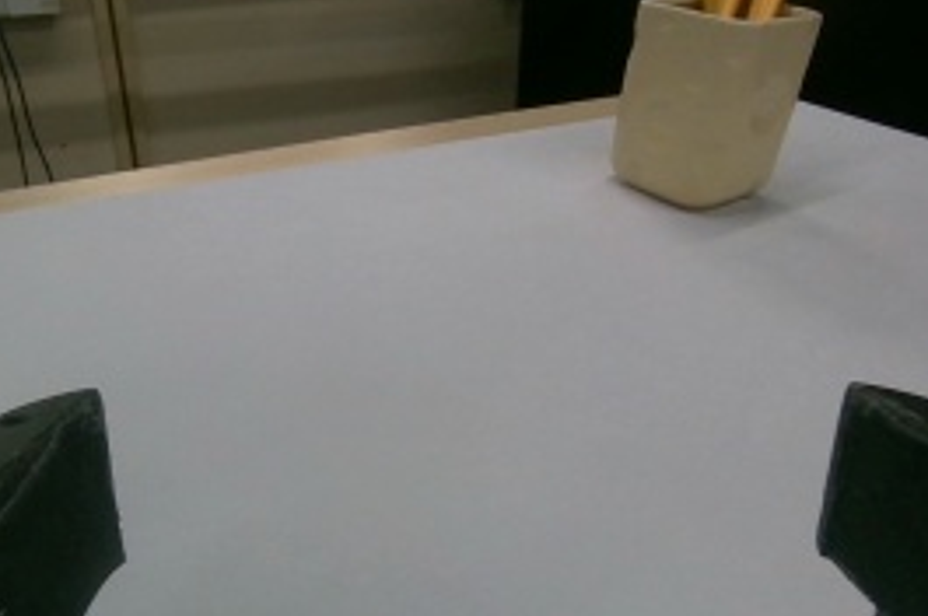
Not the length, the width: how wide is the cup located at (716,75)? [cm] 9.6 cm
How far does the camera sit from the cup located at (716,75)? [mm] 414 mm
